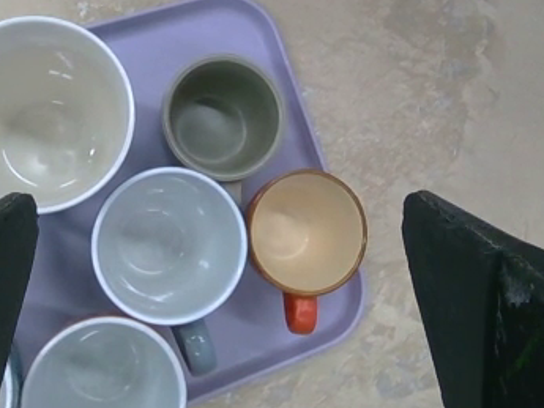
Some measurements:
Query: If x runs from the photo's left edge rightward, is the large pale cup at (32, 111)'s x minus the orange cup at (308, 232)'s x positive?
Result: no
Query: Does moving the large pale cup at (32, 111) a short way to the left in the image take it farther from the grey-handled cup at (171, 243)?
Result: yes
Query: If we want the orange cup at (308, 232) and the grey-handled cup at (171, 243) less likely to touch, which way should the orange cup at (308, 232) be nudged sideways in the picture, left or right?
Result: right
